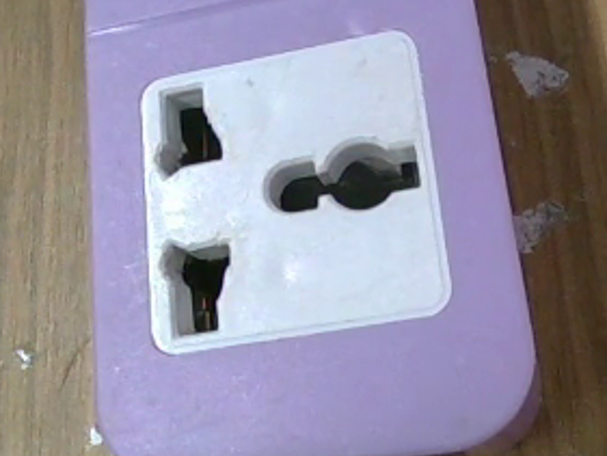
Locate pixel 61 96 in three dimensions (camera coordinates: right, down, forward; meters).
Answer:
(-0.040, -0.022, 0.144)

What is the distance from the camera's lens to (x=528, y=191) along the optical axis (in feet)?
0.391

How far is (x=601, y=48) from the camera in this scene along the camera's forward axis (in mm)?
122

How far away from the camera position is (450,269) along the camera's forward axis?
0.088 m

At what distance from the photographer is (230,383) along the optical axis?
3.55 inches

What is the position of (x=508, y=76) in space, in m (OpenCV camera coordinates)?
(0.031, -0.022, 0.125)

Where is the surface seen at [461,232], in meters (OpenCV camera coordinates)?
(0.017, 0.000, 0.088)

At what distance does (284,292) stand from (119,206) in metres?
0.023

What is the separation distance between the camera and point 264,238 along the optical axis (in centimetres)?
9.4

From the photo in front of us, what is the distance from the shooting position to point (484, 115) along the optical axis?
0.091m

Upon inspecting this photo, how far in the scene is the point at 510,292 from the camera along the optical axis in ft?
0.280

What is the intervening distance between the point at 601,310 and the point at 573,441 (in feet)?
0.059

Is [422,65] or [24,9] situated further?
[24,9]

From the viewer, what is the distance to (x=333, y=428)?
0.282 ft

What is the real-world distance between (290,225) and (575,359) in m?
0.046

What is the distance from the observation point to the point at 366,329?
0.088 m

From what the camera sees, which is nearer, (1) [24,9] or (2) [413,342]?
(2) [413,342]

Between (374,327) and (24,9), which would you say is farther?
(24,9)
